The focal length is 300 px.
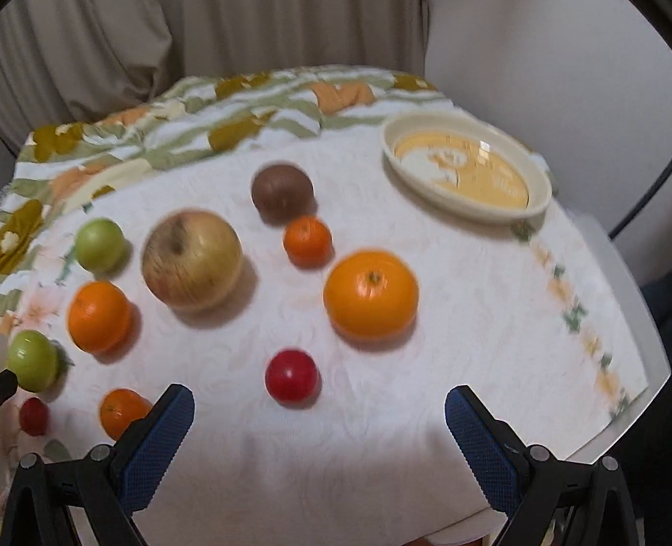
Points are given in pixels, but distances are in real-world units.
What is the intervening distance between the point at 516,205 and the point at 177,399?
13.13 inches

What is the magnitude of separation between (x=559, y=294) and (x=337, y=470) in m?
0.240

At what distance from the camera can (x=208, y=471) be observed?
0.459 ft

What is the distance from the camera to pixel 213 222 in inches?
7.14

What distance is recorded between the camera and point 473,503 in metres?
0.127

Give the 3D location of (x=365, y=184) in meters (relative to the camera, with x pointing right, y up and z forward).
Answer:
(0.030, 0.089, 0.291)

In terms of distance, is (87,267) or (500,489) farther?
(87,267)

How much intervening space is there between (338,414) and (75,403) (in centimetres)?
21.3

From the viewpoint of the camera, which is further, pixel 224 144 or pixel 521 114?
pixel 521 114

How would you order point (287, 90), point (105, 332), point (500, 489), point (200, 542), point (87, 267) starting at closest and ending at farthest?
1. point (500, 489)
2. point (200, 542)
3. point (105, 332)
4. point (87, 267)
5. point (287, 90)

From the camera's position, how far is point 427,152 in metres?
0.324

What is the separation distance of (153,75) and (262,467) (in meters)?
1.418

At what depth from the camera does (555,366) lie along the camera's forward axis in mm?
181

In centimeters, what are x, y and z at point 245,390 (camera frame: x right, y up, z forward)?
(-5.7, -7.4, 17.4)

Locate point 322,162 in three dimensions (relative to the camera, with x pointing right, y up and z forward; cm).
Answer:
(-1.4, 12.2, 31.4)

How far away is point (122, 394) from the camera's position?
5.64 inches

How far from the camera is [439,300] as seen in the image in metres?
0.215

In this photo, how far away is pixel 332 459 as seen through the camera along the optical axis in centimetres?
15.0

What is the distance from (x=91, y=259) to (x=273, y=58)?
1.344m

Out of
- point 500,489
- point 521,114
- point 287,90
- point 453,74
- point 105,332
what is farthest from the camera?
point 453,74

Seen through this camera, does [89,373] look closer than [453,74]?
Yes

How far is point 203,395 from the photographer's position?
0.558 ft

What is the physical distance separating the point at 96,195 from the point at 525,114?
124.3cm
